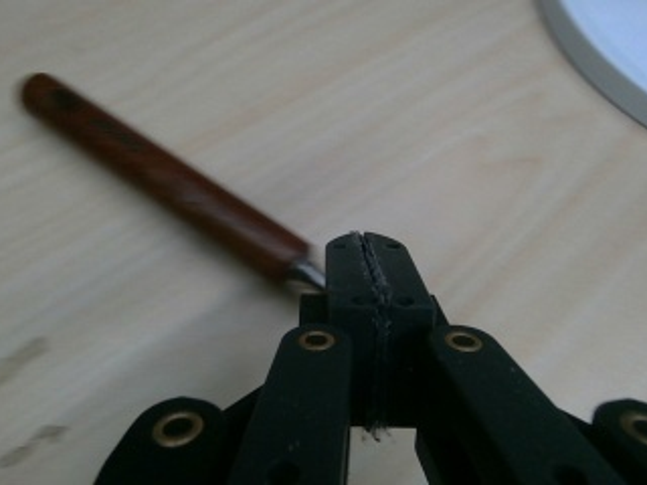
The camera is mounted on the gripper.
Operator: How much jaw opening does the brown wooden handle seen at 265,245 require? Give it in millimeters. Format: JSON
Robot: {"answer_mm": 14}
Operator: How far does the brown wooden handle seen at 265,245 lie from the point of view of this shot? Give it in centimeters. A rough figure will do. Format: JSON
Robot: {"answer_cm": 14}
